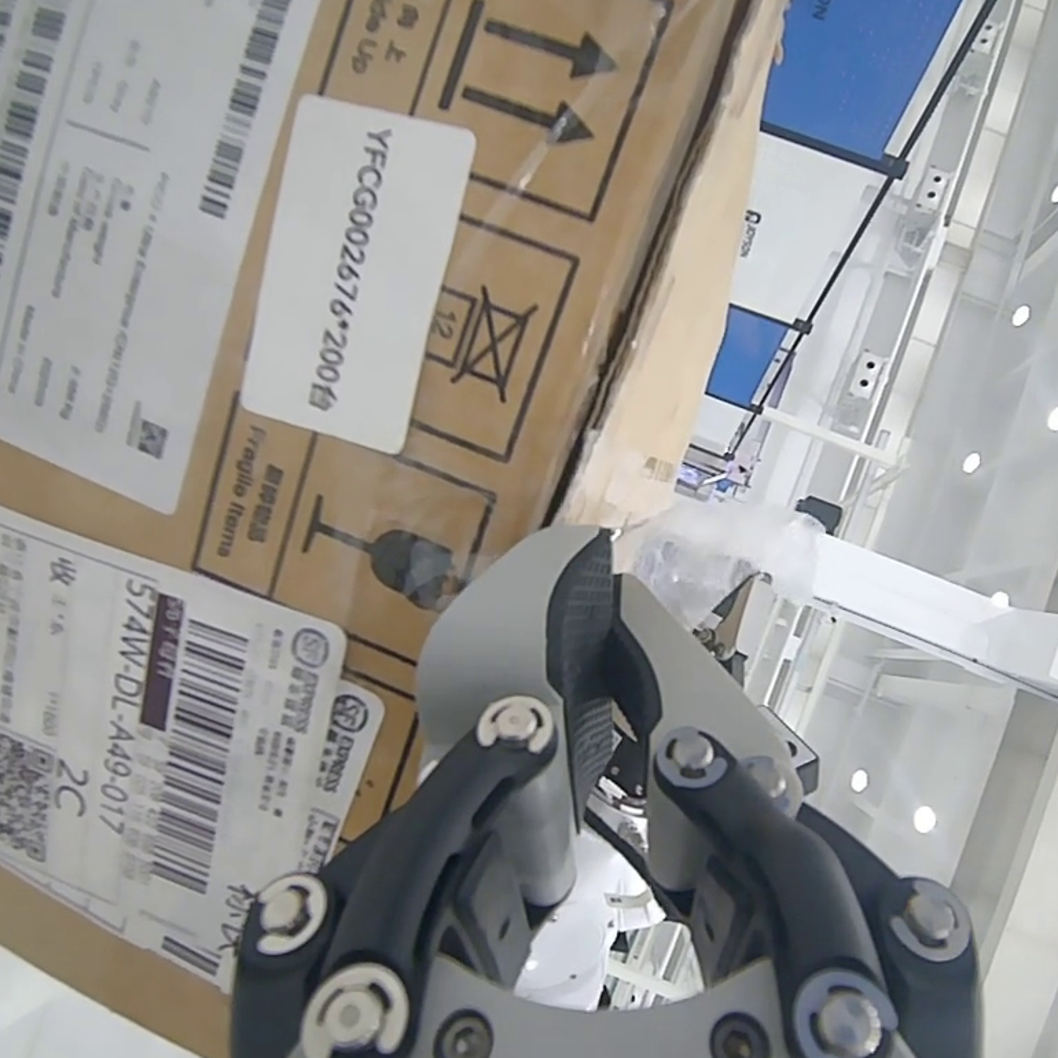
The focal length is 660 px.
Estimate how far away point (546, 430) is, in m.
0.103
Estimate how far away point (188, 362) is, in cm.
10.8
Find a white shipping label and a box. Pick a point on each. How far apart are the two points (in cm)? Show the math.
White shipping label: pixel (373, 186), depth ≈ 9.9 cm
Box: pixel (263, 220), depth ≈ 10.2 cm
Difference across the image ≈ 1.9 cm
Depth difference = 10.2 - 9.9 = 0.3 cm
Distance = √(difference across the image² + depth difference²) = √(1.9² + 0.3²) = 1.9 cm
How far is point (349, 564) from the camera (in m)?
0.110
